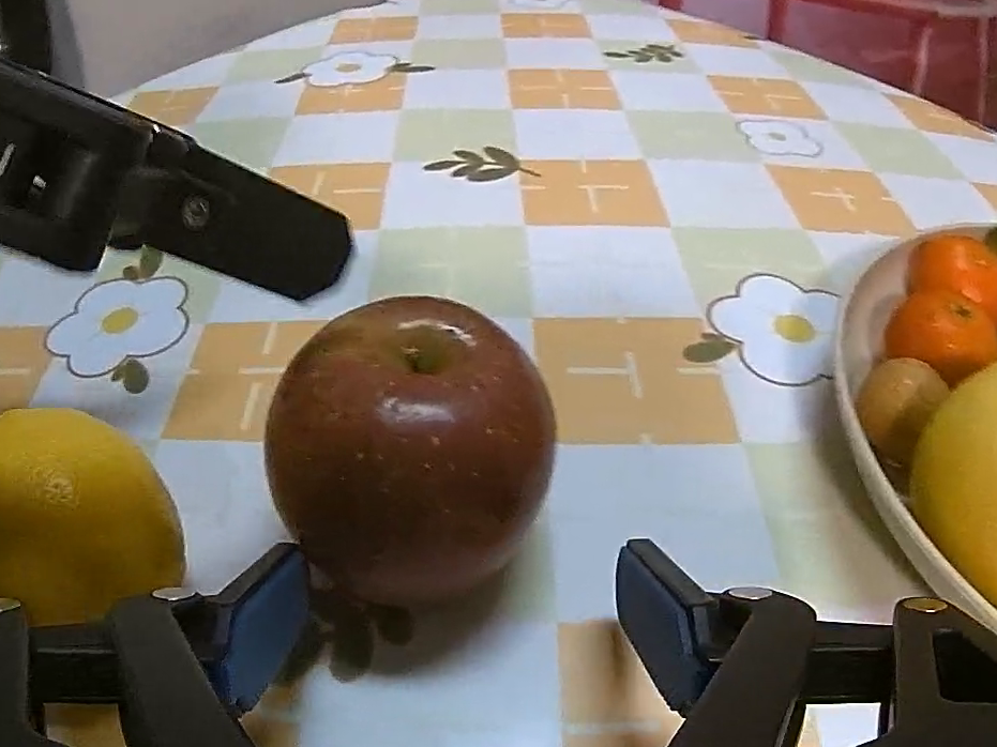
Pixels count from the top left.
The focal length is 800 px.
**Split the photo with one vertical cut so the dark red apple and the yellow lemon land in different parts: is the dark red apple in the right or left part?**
right

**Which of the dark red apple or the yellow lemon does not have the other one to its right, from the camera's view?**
the dark red apple

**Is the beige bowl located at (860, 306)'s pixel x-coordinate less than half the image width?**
no

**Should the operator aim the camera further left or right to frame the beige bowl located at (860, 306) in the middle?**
right

